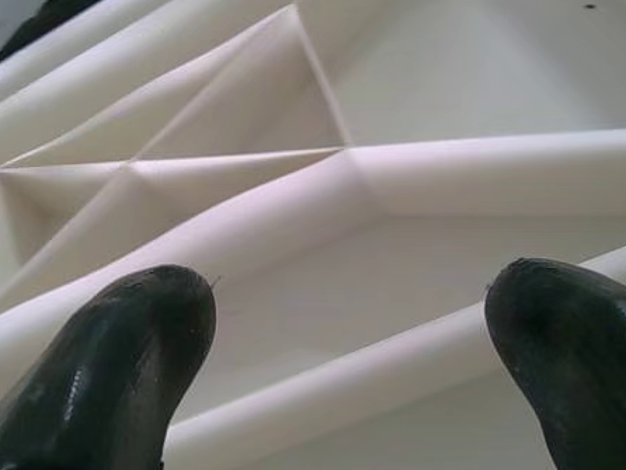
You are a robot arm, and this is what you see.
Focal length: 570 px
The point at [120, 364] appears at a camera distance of 6.6 centimetres.
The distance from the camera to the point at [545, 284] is 8.1 centimetres.
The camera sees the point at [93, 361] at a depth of 6.4 centimetres.
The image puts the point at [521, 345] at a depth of 8.6 centimetres.
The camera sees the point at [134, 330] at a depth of 7.2 centimetres.
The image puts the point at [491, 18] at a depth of 28.9 centimetres.
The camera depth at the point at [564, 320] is 7.7 centimetres.
